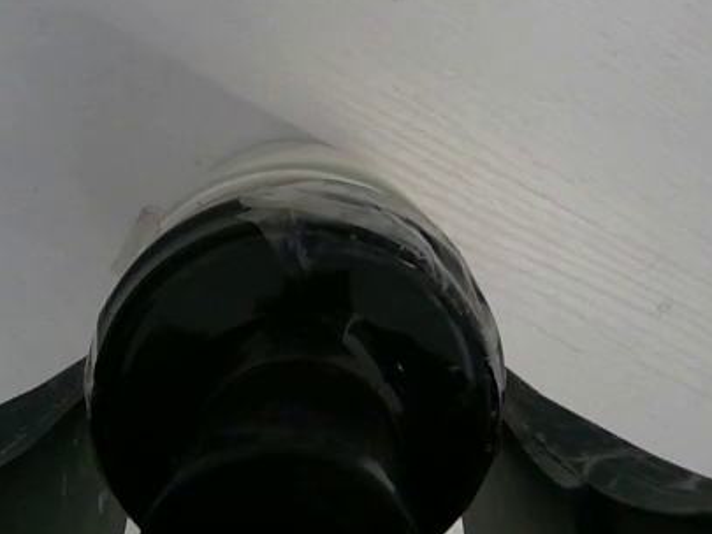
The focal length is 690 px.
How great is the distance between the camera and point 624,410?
21.9 centimetres

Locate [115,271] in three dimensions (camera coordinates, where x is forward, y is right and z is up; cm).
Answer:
(19.2, -6.8, -0.1)

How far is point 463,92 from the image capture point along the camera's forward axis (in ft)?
0.628

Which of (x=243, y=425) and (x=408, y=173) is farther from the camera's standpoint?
(x=408, y=173)

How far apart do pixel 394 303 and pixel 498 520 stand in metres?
0.040

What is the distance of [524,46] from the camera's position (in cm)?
19.0

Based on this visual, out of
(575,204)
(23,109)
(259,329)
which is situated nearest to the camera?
(259,329)

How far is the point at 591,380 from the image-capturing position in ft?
0.706

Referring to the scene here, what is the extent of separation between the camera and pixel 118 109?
7.18 inches

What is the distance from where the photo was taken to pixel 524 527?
0.295 feet

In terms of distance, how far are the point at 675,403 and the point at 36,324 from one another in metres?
0.196

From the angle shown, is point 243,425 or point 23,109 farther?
point 23,109

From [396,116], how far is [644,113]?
2.78 inches

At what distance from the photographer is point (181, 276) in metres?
0.087

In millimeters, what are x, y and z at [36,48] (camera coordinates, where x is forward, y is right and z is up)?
(177, -84, 57)

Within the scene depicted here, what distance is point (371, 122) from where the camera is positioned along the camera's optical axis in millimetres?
190

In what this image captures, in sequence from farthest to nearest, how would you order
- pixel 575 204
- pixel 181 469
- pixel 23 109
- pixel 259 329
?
1. pixel 575 204
2. pixel 23 109
3. pixel 259 329
4. pixel 181 469

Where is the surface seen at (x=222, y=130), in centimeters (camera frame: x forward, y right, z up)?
(18.6, -3.6, 3.7)

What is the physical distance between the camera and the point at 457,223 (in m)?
0.200

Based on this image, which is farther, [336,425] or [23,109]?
[23,109]

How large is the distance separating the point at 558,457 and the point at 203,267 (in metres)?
0.049

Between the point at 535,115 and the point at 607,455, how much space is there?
0.130 metres

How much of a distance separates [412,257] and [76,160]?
130 mm
